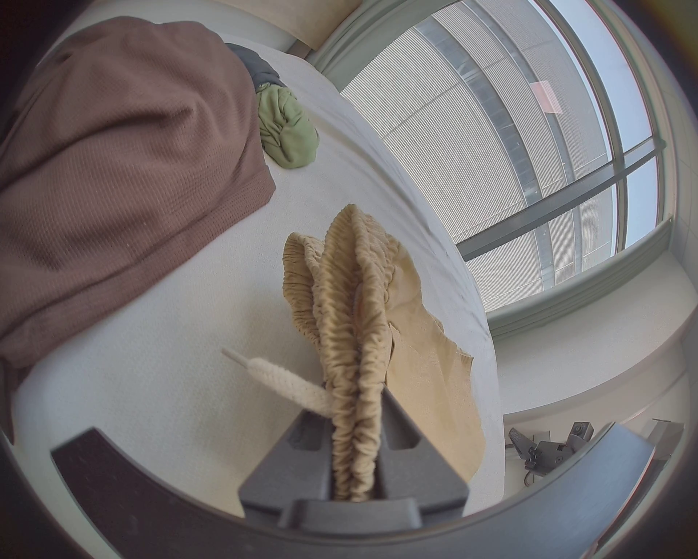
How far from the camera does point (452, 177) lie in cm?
101.8

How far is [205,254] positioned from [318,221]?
12.2 centimetres

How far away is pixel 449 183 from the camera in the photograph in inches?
41.31

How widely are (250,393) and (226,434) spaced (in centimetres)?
2.8

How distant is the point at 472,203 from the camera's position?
1093 millimetres

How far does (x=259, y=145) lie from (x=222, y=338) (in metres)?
0.180

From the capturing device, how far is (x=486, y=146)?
2.707 ft

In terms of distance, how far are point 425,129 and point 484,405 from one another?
51.81 inches

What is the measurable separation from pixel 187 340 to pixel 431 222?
0.837m

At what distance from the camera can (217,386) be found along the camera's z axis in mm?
81

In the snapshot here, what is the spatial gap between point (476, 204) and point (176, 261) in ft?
4.898

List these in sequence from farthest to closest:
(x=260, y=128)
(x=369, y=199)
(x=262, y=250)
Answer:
(x=369, y=199) → (x=260, y=128) → (x=262, y=250)

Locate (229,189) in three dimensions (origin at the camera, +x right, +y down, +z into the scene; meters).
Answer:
(-0.092, -0.070, 0.122)

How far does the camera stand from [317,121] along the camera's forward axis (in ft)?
0.965

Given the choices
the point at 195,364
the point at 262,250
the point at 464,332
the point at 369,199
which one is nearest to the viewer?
the point at 195,364

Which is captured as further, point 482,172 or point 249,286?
point 482,172

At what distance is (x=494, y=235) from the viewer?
3.709 feet

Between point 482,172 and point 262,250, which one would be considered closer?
point 262,250

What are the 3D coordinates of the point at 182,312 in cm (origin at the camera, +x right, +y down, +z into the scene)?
(-9.3, 1.8, 8.3)

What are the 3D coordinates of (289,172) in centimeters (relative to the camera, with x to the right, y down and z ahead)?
(-6.9, -12.6, 19.6)

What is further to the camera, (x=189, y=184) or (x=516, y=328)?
(x=516, y=328)

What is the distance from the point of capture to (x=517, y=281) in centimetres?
128.7

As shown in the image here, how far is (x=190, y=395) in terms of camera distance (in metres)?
0.069
